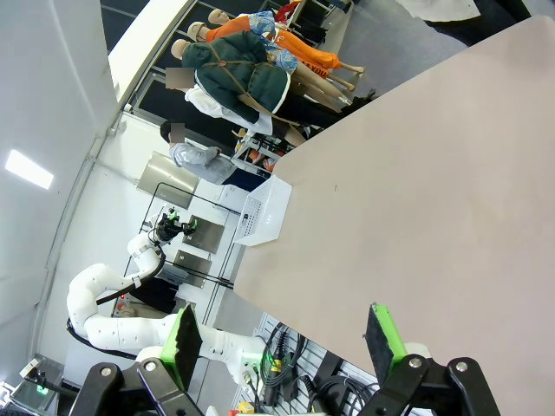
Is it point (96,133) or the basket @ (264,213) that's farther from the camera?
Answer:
Point (96,133)
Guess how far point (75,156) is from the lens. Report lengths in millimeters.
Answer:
3082 millimeters
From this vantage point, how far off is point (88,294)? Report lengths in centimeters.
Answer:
96.0 centimeters
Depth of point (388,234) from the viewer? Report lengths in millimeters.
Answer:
524 millimeters
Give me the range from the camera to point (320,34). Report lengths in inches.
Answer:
190.0 inches
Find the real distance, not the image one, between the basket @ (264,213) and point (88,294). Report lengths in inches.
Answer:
27.4 inches
